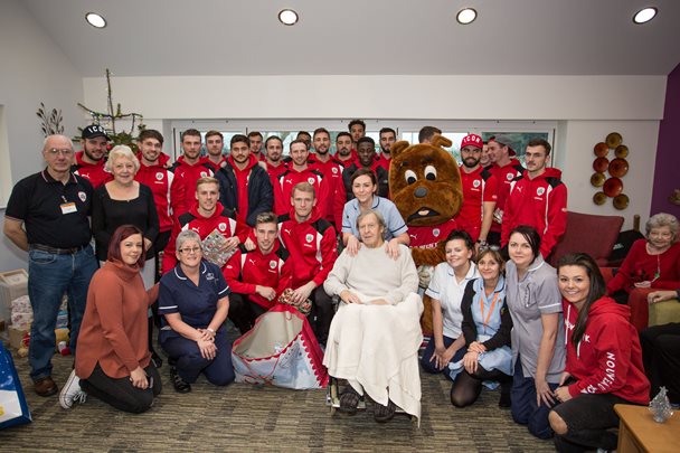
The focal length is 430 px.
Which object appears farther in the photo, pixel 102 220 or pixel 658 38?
pixel 658 38

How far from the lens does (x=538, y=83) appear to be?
5.22 meters

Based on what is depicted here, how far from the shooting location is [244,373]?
285 centimetres

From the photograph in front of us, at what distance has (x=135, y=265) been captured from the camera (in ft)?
8.53

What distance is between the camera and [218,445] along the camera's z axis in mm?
2268

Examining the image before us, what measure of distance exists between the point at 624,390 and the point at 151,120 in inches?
215

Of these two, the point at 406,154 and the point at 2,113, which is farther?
the point at 2,113

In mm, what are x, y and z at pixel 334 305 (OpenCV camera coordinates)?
(-38, 598, 3250)

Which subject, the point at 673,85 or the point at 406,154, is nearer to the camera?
the point at 406,154

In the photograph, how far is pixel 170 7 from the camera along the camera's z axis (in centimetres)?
449

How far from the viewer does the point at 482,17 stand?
451 cm

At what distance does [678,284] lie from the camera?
9.87 feet

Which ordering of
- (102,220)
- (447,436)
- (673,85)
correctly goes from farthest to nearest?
(673,85) > (102,220) > (447,436)

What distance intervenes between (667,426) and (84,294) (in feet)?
10.7

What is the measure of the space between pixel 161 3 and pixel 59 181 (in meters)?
2.66

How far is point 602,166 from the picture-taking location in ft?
17.6

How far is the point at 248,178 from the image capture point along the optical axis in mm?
3889

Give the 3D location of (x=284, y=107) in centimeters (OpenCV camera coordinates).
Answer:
(-68, -147, 534)

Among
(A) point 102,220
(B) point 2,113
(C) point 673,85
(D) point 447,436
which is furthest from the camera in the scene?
(C) point 673,85

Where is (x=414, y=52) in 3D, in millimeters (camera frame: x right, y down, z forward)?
(850, -1995, 4938)

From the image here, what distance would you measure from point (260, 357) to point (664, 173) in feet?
17.4

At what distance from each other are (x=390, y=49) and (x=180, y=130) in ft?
9.60

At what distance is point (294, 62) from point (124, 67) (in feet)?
6.89
